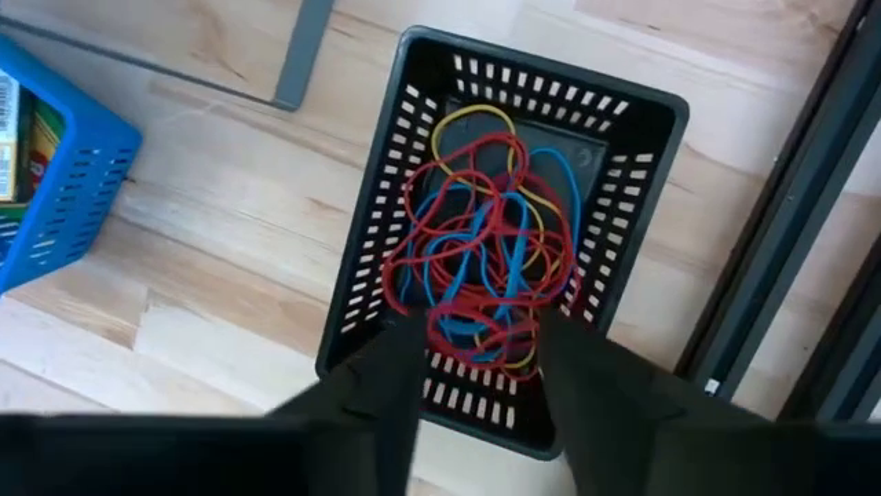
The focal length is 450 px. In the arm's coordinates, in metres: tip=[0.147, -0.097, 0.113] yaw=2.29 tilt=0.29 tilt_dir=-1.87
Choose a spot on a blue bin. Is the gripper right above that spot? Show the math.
Blue bin: at (44, 243)
Where the gripper would land: (498, 263)
Gap right in the picture ≈ -0.227 m
Gap up in the picture ≈ 0.008 m
Picture right, in the arm's axes = (cos(yaw), sin(yaw)) = (cos(2.29), sin(2.29)) = (-0.659, 0.752)
Picture up, in the arm's axes = (-sin(yaw), cos(yaw)) = (-0.752, -0.659)
Move = gap right · picture right + gap up · picture up = -0.227 · (-0.659, 0.752) + 0.008 · (-0.752, -0.659) = (0.144, -0.176) m
Goal = tip + move = (0.147, -0.097) + (0.144, -0.176) = (0.291, -0.273) m
Length of the move = √(0.144² + (-0.176)²) = 0.227 m
Lined up (within 0.02 m)? 0.227 ≥ 0.02, so no
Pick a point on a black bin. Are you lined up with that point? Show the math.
Black bin: at (610, 121)
Where the gripper would land: (498, 263)
Gap right in the picture ≈ 0.048 m
Gap up in the picture ≈ 0.066 m
Picture right, in the arm's axes = (cos(yaw), sin(yaw)) = (cos(2.29), sin(2.29)) = (-0.659, 0.752)
Picture up, in the arm's axes = (-sin(yaw), cos(yaw)) = (-0.752, -0.659)
Move = gap right · picture right + gap up · picture up = 0.048 · (-0.659, 0.752) + 0.066 · (-0.752, -0.659) = (-0.081, -0.007) m
Goal = tip + move = (0.147, -0.097) + (-0.081, -0.007) = (0.066, -0.104) m
Length of the move = √((-0.081)² + (-0.007)²) = 0.081 m
Lined up (within 0.02 m)? 0.081 ≥ 0.02, so no
